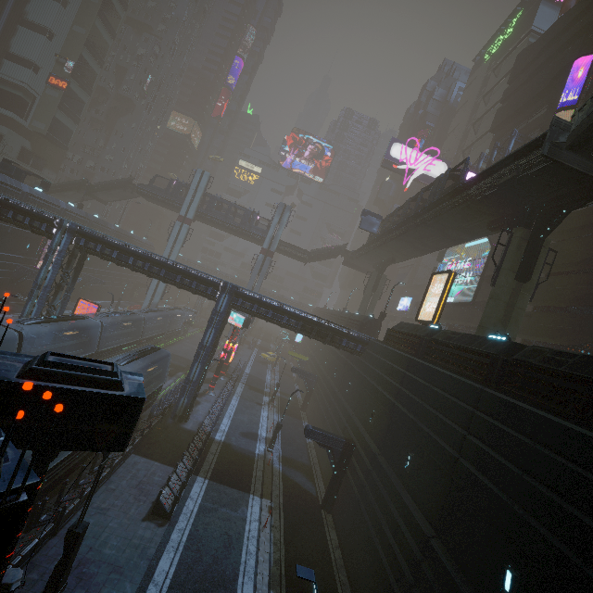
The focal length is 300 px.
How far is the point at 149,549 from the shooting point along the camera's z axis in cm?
1297

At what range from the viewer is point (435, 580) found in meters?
10.5

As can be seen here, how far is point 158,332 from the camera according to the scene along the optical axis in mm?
41250

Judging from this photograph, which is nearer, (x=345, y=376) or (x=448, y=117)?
(x=345, y=376)

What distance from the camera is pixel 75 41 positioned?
51.3 meters

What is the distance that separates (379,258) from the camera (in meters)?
43.1

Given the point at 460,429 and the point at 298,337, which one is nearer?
the point at 460,429

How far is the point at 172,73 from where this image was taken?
7544 cm

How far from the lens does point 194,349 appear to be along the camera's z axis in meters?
51.4

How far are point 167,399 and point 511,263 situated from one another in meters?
28.1

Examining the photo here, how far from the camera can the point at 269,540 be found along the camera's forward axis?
15883mm

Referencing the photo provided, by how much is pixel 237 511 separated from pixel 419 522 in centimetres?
1029

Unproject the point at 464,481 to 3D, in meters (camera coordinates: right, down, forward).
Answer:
(6.03, 6.62, 10.62)

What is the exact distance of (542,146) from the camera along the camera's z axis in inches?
538

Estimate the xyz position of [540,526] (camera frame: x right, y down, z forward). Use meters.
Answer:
(6.48, 6.11, 7.87)

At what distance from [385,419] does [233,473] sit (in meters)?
11.1

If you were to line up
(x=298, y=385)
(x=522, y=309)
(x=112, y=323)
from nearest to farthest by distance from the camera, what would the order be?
(x=522, y=309)
(x=112, y=323)
(x=298, y=385)

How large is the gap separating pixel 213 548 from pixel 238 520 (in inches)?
96.5

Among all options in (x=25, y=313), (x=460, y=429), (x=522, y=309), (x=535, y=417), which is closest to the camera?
(x=535, y=417)

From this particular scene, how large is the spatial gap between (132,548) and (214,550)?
3.68 m

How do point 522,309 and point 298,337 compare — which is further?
point 298,337

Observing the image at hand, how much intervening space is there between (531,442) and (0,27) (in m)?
82.2

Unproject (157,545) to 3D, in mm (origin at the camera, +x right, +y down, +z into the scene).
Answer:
(-6219, 11170, 13312)
